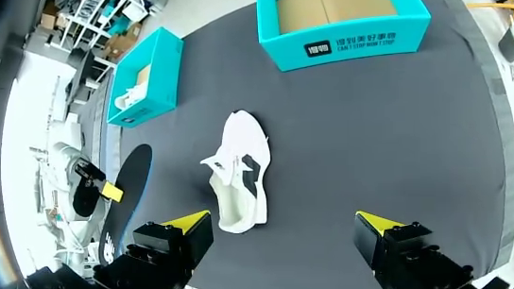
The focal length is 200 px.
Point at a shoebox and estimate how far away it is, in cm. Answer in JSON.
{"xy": [335, 7], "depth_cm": 46.7}
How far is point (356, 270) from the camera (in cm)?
38.1
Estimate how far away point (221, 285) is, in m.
0.489
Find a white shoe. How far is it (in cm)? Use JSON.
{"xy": [241, 161], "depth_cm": 42.2}
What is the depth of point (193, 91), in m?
0.598
